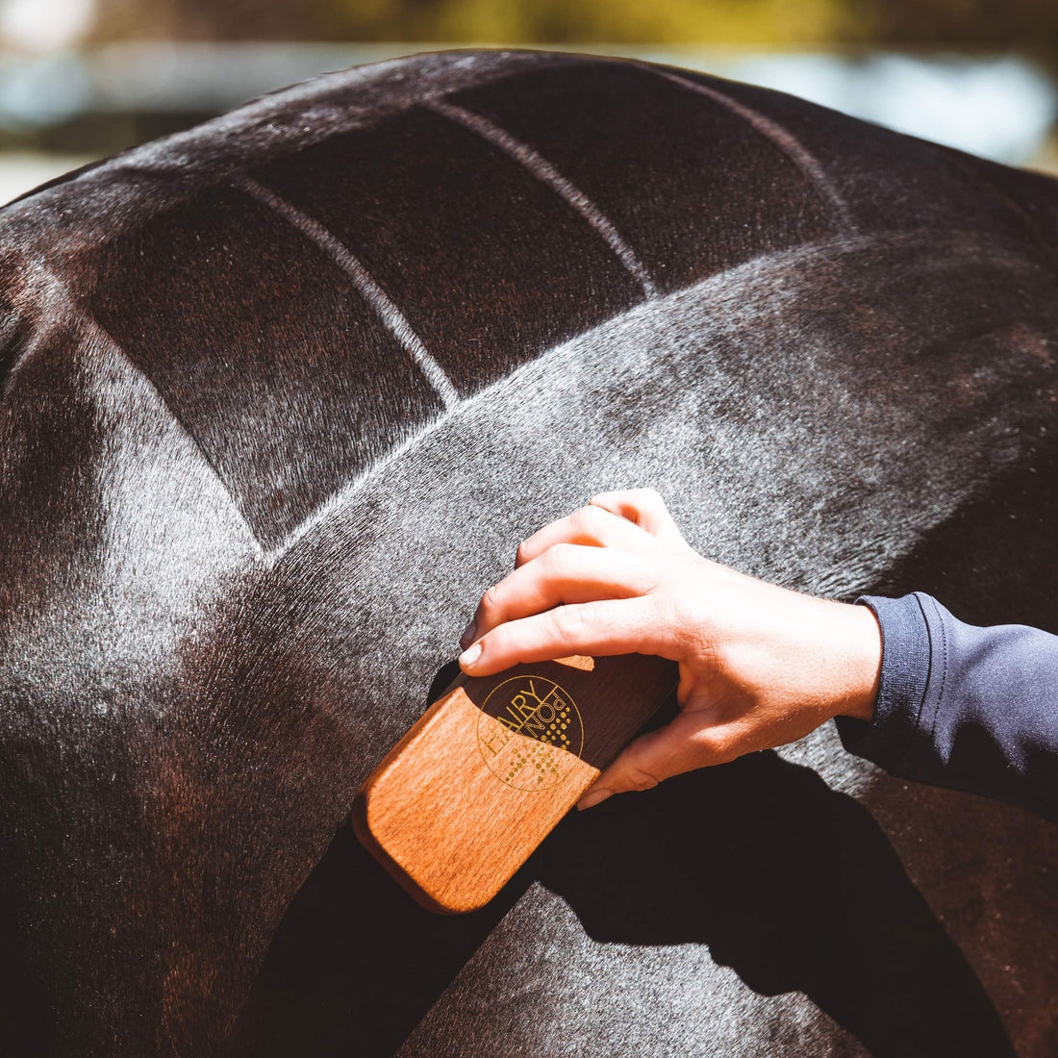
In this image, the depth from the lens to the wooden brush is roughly 61.2 centimeters.
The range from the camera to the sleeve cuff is 63.2 centimeters.
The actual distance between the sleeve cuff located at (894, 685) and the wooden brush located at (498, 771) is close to 17.9 centimeters.
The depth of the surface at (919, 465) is 70.4 centimeters.
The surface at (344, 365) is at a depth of 66.4 centimeters.
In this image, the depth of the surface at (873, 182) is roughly 78.2 centimeters.
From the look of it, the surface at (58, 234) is 69.4 centimeters from the camera.
